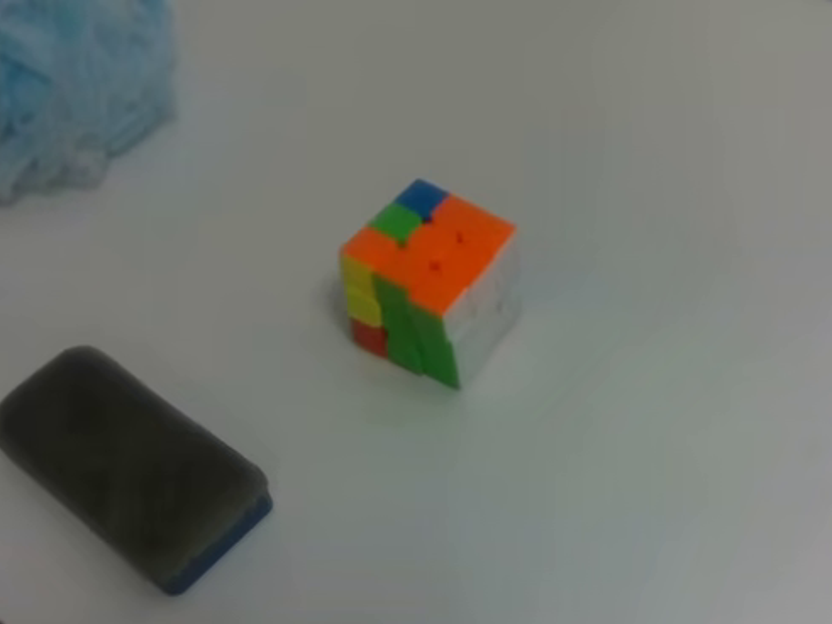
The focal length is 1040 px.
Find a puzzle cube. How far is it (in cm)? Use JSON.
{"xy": [431, 282], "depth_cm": 42.1}
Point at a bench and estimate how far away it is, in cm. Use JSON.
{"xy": [744, 339], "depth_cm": 47.1}
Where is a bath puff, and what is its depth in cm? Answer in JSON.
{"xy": [72, 87], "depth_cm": 49.6}
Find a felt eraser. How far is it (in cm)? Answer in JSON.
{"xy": [127, 467], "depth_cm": 41.5}
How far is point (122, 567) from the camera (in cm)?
41.1
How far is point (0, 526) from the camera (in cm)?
42.2
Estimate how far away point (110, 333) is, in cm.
47.7
